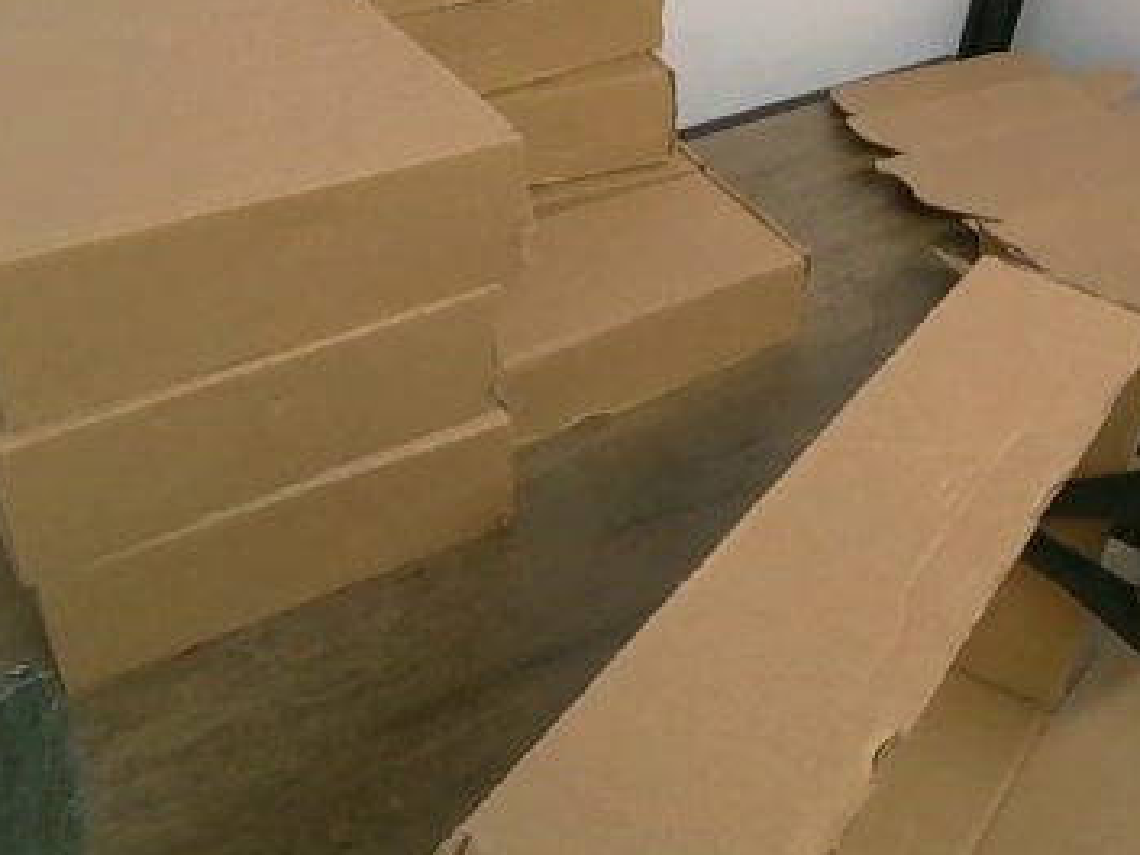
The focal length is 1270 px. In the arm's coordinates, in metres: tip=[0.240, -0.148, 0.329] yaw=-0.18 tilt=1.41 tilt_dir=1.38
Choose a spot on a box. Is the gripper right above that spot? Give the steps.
Box: pixel (179, 166)
Spot straight below the gripper: below the image
Offset right in the image ≈ -0.142 m
Offset up in the image ≈ 0.294 m
Image right, in the arm's axes = (cos(yaw), sin(yaw)) = (cos(-0.18), sin(-0.18)) = (0.984, -0.179)
Image up, in the arm's axes = (-sin(yaw), cos(yaw)) = (0.179, 0.984)
Move = offset right · image right + offset up · image up = -0.142 · (0.984, -0.179) + 0.294 · (0.179, 0.984) = (-0.087, 0.315) m
New position = tip + move = (0.240, -0.148) + (-0.087, 0.315) = (0.153, 0.167) m
Length of the move = √((-0.087)² + 0.315²) = 0.327 m
Lined up (within 0.02 m)? 0.327 ≥ 0.02, so no
